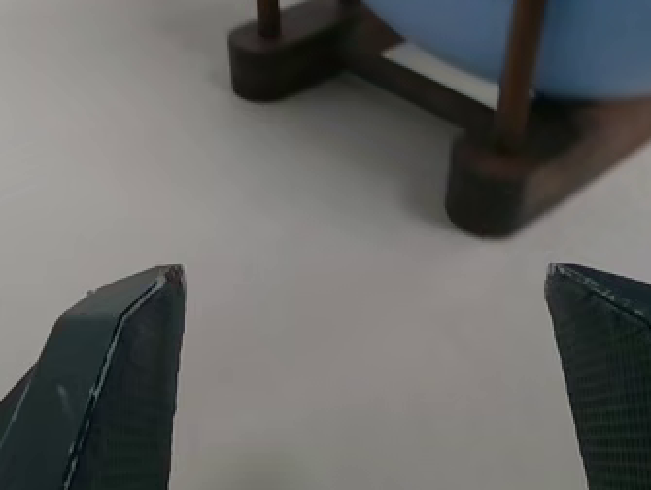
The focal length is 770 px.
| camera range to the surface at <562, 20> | 183 millimeters |
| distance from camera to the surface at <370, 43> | 265 millimeters |
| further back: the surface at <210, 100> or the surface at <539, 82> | the surface at <210, 100> |
